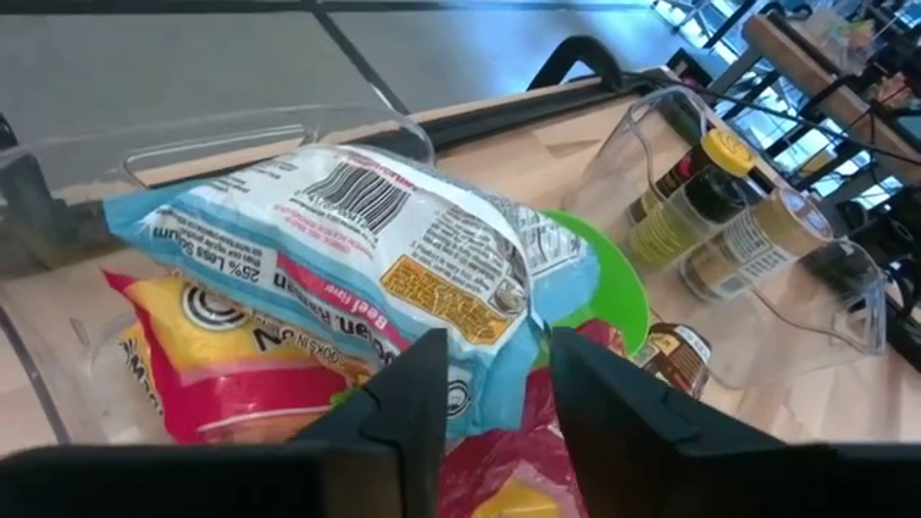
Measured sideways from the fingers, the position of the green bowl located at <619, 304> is 10 centimetres right.
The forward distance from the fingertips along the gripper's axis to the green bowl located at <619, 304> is 21 centimetres.
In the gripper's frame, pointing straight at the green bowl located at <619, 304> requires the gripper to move down.
